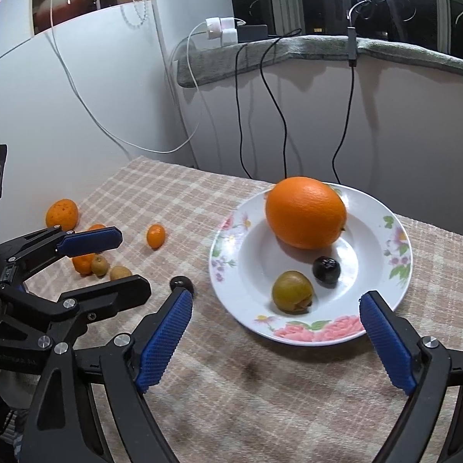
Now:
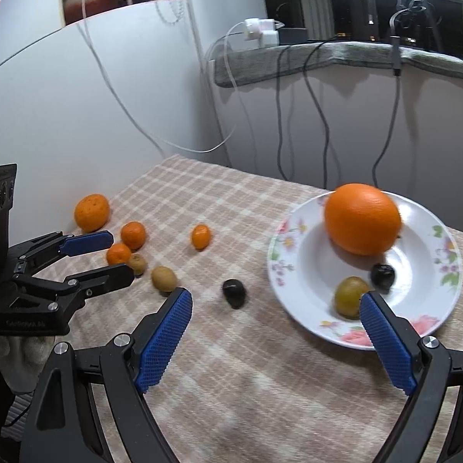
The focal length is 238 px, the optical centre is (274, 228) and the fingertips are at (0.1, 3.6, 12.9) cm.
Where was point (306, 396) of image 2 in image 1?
[248, 390]
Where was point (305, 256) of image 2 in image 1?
[248, 252]
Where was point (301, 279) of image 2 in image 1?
[243, 274]
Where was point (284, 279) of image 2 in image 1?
[224, 274]
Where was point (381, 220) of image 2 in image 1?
[320, 213]
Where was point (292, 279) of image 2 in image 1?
[233, 274]
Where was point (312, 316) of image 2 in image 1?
[249, 311]
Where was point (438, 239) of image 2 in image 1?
[389, 230]
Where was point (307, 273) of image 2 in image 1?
[249, 268]
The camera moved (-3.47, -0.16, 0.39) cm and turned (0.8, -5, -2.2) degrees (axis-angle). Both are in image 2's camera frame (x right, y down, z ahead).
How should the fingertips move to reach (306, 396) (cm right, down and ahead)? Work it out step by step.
Same point in image 1: (248, 390)
Lens distortion: too large to triangulate
Depth ~ 14.2 cm
Right of the camera ~ 2.4 cm
Down from the camera ~ 12.4 cm
Offset = (right, down, depth) - fingertips = (2.4, 12.4, 14.2) - (0.1, 3.6, 12.9) = (2.3, 8.8, 1.3) cm
If I closed now, would that point be between the fingertips? no
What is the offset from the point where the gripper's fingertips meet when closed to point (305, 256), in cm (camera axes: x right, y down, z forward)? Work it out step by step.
Same point in image 1: (248, 252)
Lens distortion: small
Without the rotation = (248, 252) rotated by (-0.8, 5, 2.2) degrees = (268, 255)
Parallax in x = 268 - 305 = -37 px
Pixels from centre = 268 - 274 = -6 px
Depth = (focal length * move right - pixels from centre * move ahead) / parallax = (238 * (-3.47) - (-6) * 0.39) / (-37) = (-825.86 - (-2.34)) / (-37) = -823.52 / (-37) = 22.3 cm
Right of the camera = (x - centre x) * depth / focal length = (305 - 274) * 22.3 / 238 = 2.9 cm
Down from the camera = (y - centre y) * depth / focal length = (256 - 228) * 22.3 / 238 = 2.6 cm
Offset = (right, down, depth) - fingertips = (2.9, 2.6, 22.3) - (0.1, 3.6, 12.9) = (2.8, -1.0, 9.4) cm
If I closed now, would that point be between the fingertips? no
